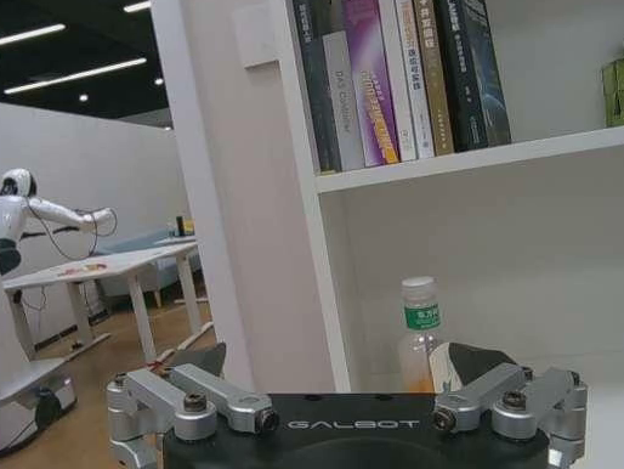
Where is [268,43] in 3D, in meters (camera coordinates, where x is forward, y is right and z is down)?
(0.761, -0.068, -0.303)

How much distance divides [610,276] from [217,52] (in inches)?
28.04

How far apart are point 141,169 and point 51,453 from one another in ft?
14.240

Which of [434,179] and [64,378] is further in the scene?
[64,378]

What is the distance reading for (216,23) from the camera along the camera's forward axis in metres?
0.776

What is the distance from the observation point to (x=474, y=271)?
761 mm

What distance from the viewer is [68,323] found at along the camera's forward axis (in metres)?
4.473

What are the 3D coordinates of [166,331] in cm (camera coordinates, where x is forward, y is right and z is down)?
(412.9, -125.6, 83.5)

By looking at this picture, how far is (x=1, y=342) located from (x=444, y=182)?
100.16 inches

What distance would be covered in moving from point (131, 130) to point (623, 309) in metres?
6.144

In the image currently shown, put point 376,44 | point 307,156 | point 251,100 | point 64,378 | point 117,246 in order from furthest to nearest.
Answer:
point 117,246 → point 64,378 → point 251,100 → point 376,44 → point 307,156

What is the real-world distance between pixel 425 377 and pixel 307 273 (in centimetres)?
30.3

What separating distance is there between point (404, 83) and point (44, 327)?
4498mm

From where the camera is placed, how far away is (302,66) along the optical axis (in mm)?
574

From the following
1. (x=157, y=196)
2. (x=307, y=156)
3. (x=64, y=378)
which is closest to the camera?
(x=307, y=156)

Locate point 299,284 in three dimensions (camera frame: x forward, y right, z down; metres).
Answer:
(0.816, -0.022, 0.086)

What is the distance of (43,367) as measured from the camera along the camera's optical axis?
8.801 feet

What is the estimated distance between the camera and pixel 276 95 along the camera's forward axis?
0.775 meters

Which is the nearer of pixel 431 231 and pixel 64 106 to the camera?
pixel 431 231

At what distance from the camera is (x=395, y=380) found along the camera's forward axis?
2.537 ft

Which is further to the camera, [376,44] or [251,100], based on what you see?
[251,100]

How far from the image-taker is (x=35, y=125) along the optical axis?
14.976 ft

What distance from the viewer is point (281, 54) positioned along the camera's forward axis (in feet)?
1.712
